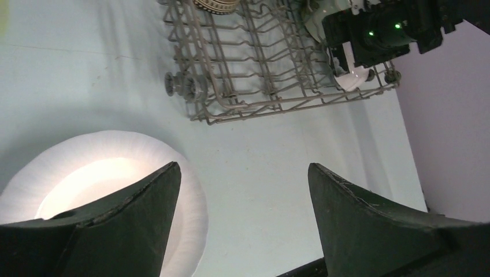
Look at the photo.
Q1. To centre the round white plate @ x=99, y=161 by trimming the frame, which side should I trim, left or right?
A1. right

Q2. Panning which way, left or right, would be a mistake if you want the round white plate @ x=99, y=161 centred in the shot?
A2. right

